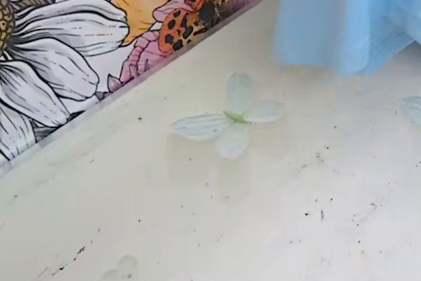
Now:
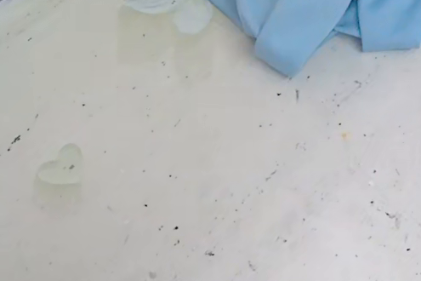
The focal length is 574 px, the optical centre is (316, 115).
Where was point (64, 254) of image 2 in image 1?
out of view
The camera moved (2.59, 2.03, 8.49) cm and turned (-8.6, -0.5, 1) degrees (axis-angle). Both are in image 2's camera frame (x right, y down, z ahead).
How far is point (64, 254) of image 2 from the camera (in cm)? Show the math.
Same point in image 1: out of view, so can't triangulate
Estimated depth ≈ 39.2 cm
